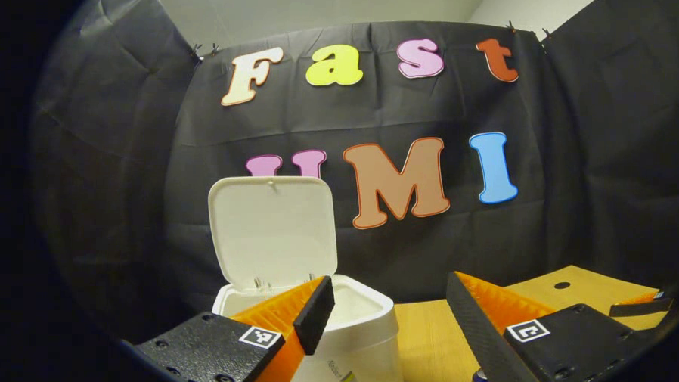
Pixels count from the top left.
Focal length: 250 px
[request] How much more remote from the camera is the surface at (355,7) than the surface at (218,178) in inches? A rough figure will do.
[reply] 28 in
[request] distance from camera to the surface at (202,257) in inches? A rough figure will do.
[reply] 32 in
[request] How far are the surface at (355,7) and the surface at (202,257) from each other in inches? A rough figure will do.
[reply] 93 in
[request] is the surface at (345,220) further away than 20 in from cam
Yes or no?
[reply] yes
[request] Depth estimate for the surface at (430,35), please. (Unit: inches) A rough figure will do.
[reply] 30 in
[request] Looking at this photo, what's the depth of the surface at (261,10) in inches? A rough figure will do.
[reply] 60 in
